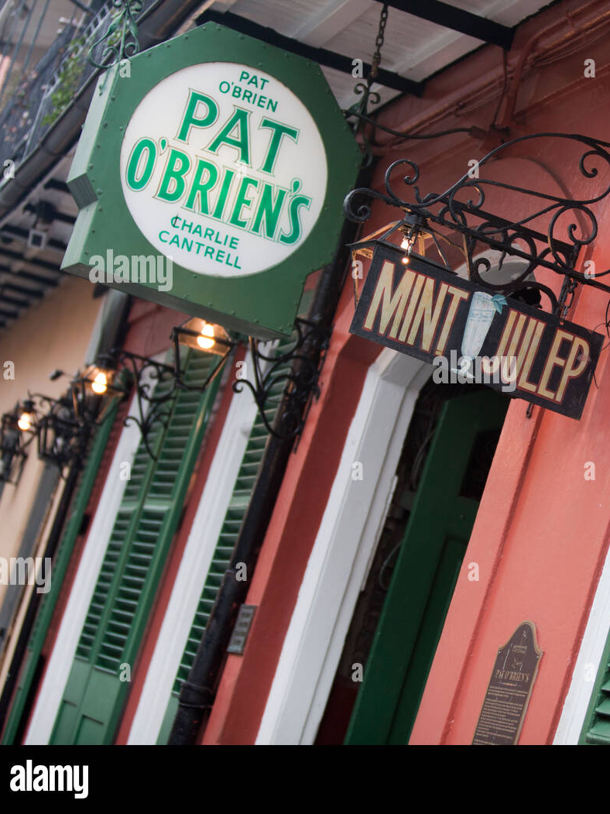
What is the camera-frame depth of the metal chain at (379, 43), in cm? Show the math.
Opposite edges: (386, 4), (371, 83)
Real size across the view ~ 37.6 cm
Size in the image = sqrt((386 - 371)**2 + (83 - 4)**2) = 80 px
Focal length ~ 1360 px
Distance from the camera = focal length * real size / size in the image = 1360 * 37.6 / 80 = 639.2 cm
